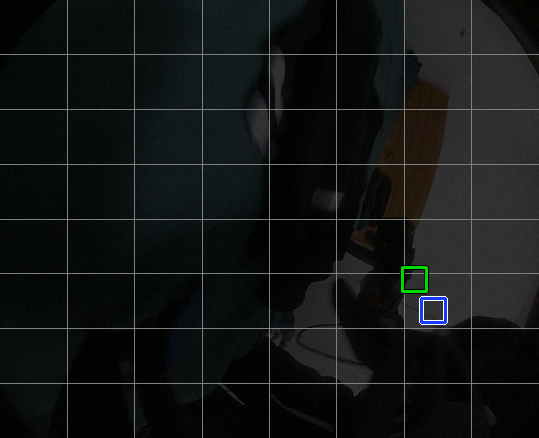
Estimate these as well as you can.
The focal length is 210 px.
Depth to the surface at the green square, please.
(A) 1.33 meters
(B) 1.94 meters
A
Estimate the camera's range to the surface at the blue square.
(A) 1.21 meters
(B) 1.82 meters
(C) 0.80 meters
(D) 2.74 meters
A
